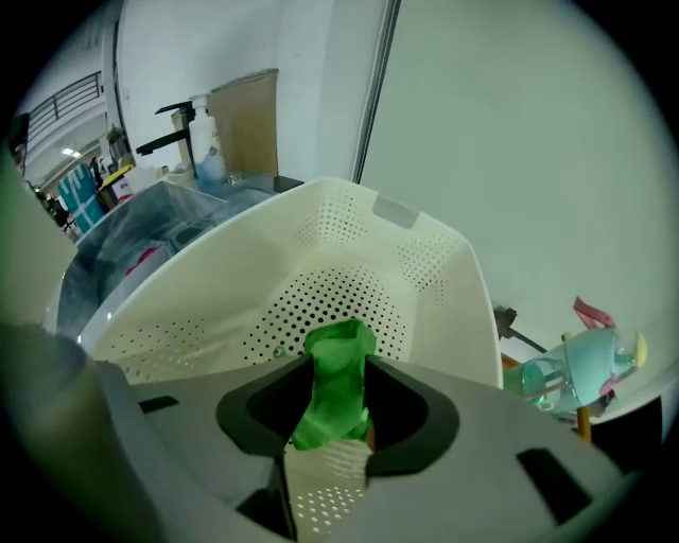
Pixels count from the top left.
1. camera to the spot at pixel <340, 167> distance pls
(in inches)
13.8 in
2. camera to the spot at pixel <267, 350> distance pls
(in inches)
7.4 in
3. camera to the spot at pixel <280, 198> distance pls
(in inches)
6.6 in
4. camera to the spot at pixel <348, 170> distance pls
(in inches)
15.6 in
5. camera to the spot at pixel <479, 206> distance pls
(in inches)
12.9 in
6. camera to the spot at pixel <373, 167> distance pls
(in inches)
15.3 in
